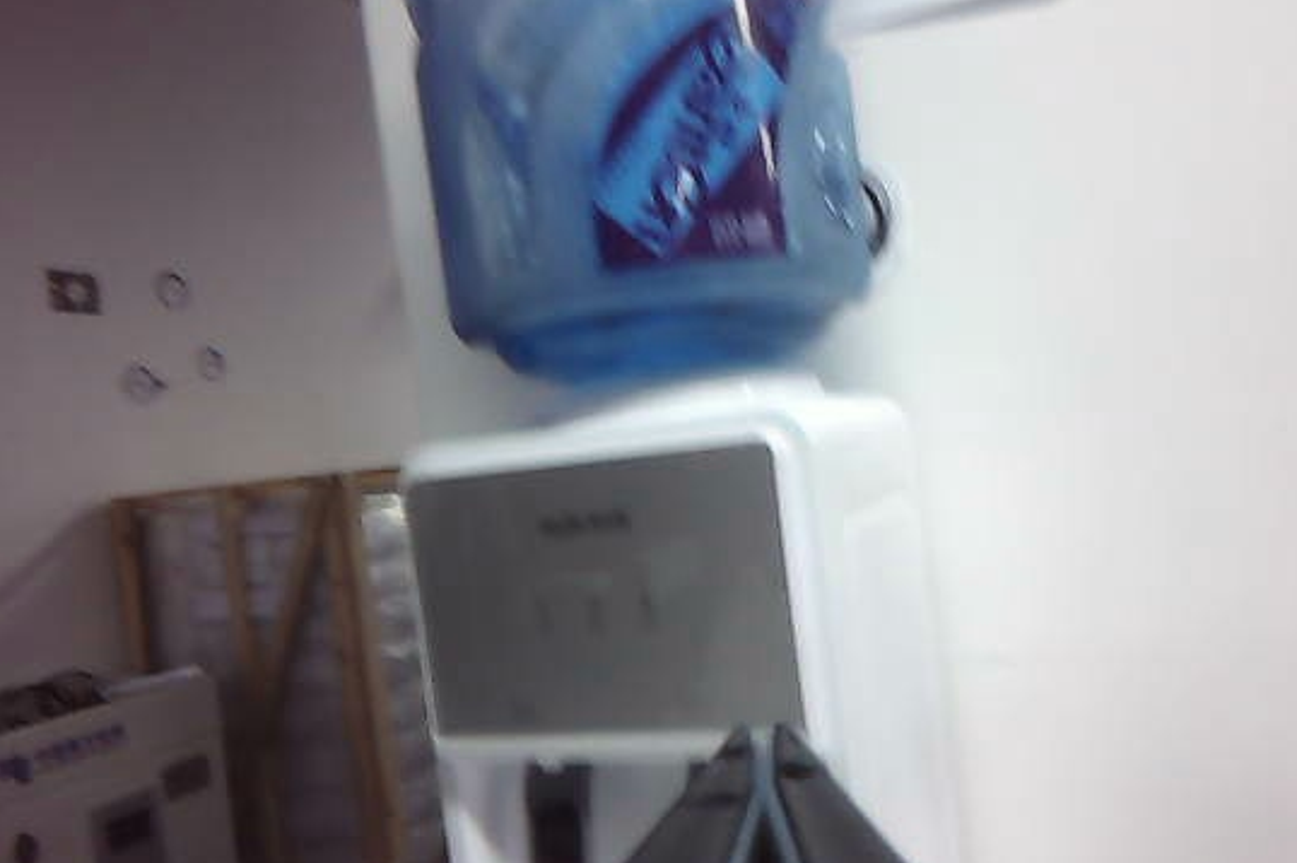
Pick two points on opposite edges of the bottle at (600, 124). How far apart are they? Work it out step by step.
Actual span ≈ 27.3 cm
Endpoints: (428, 147), (846, 92)
Apparent span = √((846 − 428)² + (147 − 92)²) = 422 px
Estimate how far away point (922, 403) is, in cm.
79.0
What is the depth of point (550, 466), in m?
0.597
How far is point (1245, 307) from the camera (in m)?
0.714
